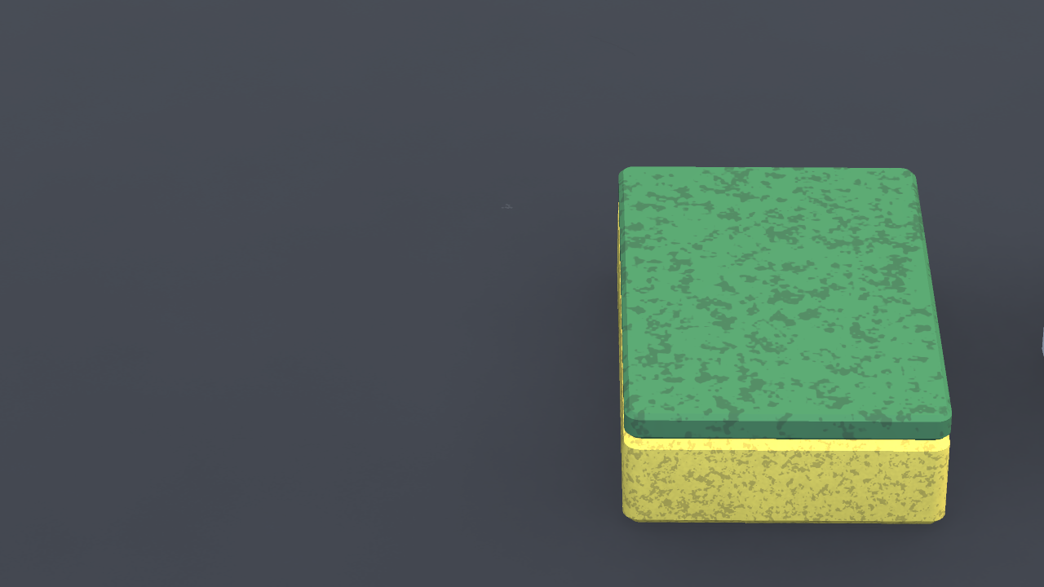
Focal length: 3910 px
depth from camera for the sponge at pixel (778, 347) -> ~31.4in
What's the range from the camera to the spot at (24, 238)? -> ~34.9in
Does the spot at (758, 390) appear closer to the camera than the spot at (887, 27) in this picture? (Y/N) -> Y
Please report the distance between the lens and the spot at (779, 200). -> ~33.4in
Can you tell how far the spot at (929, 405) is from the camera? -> ~30.7in
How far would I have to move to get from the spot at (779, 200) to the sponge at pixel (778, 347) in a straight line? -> ~2.3in
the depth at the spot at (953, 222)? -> ~35.1in
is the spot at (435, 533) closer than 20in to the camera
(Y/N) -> N
